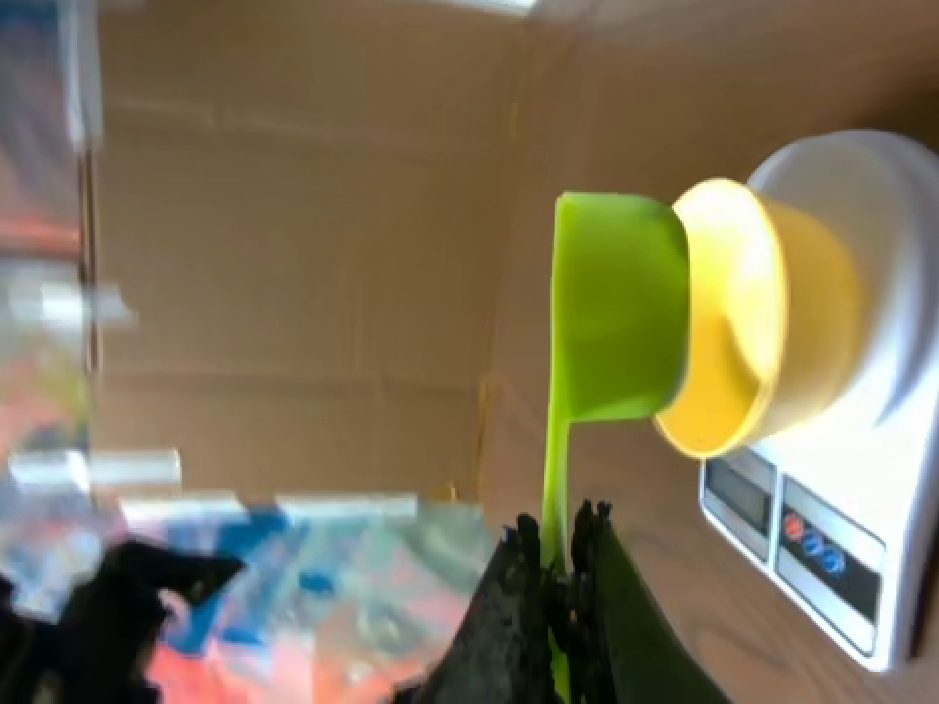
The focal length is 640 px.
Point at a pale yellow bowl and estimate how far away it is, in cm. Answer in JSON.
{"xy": [773, 277], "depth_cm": 22.8}
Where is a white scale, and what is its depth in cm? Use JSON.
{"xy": [835, 487], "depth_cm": 27.8}
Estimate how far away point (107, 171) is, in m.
0.882
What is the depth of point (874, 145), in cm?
25.7
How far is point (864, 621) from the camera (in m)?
0.263
